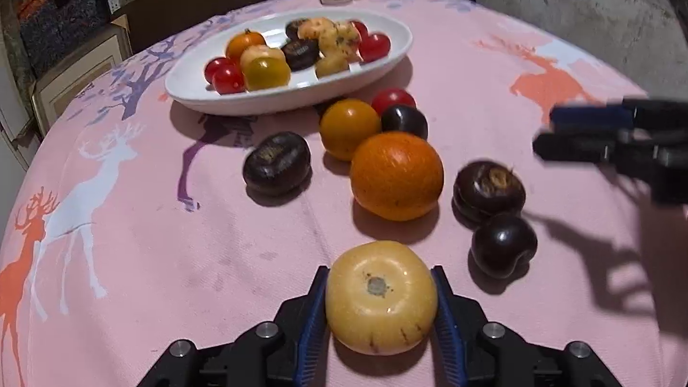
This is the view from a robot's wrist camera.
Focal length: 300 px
far object the pink deer-print cloth vs the red tomato @ <374, 47>: the red tomato
far object the white plate vs the pale yellow fruit @ <382, 292>: the white plate
the pale yellow fruit @ <382, 292> width: 3.8 cm
